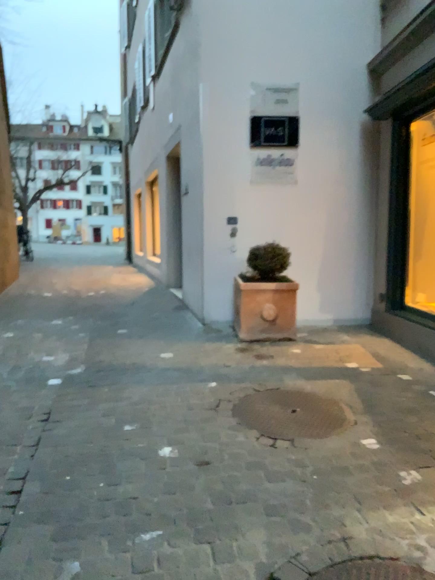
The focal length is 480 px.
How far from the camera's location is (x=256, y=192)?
4984 millimetres

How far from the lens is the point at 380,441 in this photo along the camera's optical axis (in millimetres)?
2516

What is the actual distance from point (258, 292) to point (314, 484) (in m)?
2.46

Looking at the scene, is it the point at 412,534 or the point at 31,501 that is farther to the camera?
the point at 31,501

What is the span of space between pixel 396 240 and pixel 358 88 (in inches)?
64.7

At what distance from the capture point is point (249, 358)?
4.00 meters

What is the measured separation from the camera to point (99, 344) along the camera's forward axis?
440cm

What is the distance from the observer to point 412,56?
4016 mm

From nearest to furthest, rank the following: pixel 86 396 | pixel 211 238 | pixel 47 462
pixel 47 462 < pixel 86 396 < pixel 211 238

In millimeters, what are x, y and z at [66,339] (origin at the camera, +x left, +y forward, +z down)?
(1419, 4539, 529)

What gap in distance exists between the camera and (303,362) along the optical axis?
3.86 metres

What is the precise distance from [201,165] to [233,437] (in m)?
3.11

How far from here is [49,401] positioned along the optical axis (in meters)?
3.14

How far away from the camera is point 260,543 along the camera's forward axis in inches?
70.8

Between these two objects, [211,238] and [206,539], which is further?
[211,238]

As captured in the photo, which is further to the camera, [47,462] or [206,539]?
[47,462]

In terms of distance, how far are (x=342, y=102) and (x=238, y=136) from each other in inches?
44.0

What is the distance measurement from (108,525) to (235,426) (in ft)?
3.36

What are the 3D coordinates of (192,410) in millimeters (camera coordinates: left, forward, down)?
(148, 2979, 781)

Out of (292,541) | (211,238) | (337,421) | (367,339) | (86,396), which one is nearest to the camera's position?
(292,541)

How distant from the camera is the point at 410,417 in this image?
9.12ft

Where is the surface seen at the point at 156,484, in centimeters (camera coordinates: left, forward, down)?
(27, 216, 90)

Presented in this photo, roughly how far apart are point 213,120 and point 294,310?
2.11 meters
